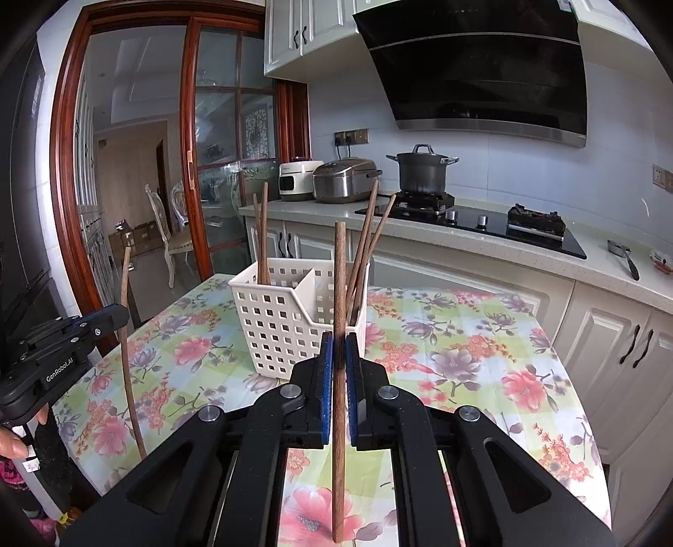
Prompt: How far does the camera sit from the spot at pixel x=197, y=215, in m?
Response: 1.277

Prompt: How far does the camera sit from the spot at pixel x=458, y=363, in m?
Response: 0.345

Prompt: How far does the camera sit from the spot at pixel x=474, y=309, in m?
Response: 0.476

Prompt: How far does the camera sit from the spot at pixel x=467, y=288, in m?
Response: 0.690

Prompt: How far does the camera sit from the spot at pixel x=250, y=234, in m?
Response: 1.409

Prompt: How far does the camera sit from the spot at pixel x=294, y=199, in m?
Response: 1.391

